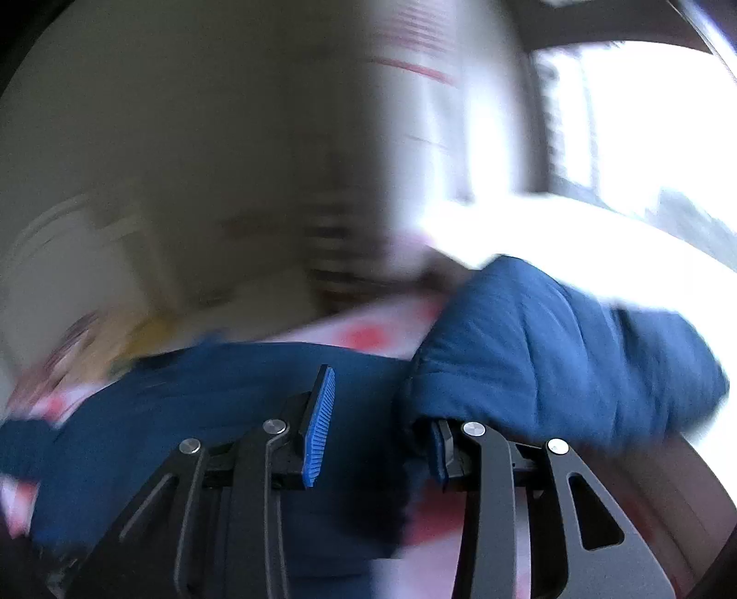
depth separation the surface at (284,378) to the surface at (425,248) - 11.3 centimeters
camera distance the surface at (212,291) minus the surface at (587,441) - 89.7 centimeters
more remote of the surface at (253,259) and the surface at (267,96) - the surface at (253,259)
